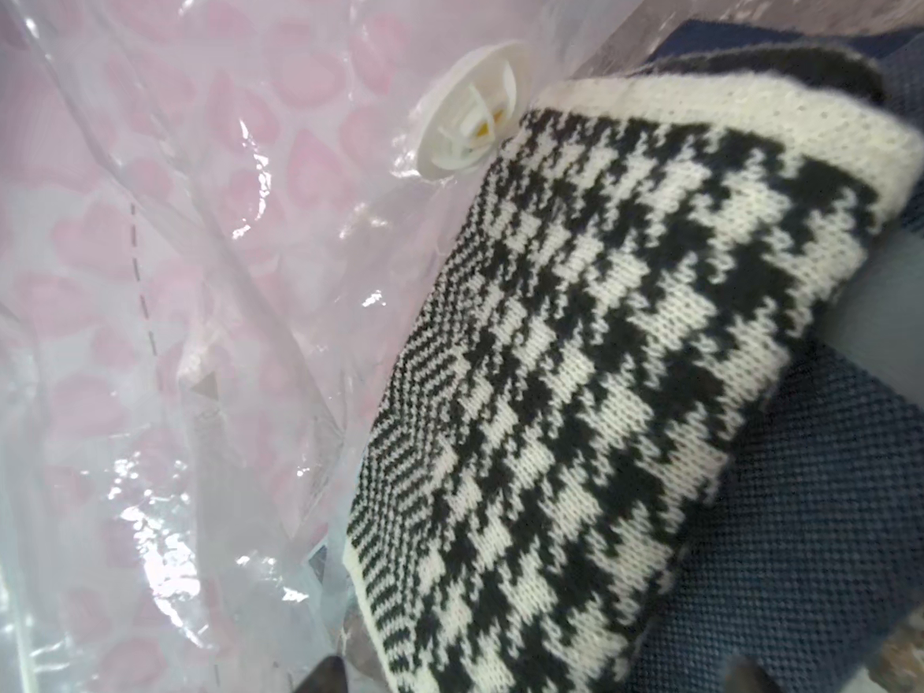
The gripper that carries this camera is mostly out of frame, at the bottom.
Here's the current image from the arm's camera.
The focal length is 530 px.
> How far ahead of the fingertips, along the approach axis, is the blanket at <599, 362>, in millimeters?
63 mm forward.
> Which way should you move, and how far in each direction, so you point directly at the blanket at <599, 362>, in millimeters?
17 mm to the right and 31 mm up, then it's aligned.
